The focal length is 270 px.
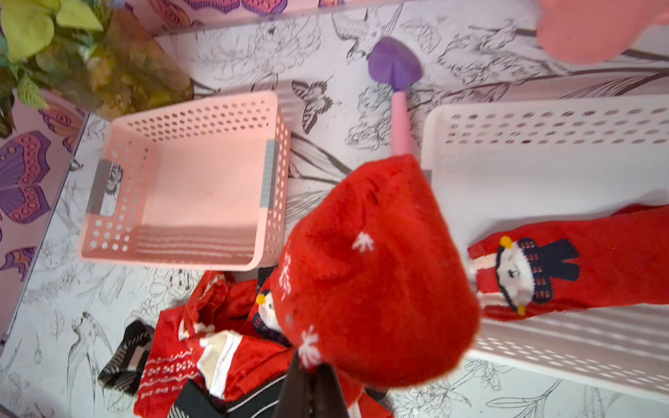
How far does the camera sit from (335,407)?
0.221ft

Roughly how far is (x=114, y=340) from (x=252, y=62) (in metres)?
0.48

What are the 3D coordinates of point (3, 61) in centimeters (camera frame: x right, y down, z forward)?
(-38.3, -15.9, 27.6)

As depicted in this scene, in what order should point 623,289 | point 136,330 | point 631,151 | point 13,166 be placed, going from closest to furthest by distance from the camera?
point 623,289 → point 631,151 → point 136,330 → point 13,166

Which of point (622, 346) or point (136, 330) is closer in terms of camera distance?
point (622, 346)

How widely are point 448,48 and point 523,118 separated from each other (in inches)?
6.61

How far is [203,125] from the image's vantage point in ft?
1.33

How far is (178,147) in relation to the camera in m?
0.46

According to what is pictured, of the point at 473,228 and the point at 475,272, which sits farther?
the point at 473,228

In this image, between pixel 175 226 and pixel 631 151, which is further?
pixel 175 226

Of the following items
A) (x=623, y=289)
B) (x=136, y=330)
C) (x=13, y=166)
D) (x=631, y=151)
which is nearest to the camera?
(x=623, y=289)

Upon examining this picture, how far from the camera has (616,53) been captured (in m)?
0.33

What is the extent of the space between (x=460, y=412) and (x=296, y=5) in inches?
23.73

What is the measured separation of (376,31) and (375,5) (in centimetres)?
5.0

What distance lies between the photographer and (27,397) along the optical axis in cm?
41.1

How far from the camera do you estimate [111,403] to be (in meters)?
0.38

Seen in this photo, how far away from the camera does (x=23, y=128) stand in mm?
503

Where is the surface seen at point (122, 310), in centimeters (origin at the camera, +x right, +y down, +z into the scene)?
(-34.2, 15.3, 40.9)

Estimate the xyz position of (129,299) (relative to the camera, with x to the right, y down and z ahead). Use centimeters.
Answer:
(-33.2, 13.6, 41.0)

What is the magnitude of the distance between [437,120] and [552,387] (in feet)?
0.85

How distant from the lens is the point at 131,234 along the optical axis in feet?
1.37

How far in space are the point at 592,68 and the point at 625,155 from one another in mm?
105

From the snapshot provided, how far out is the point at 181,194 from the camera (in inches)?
16.93
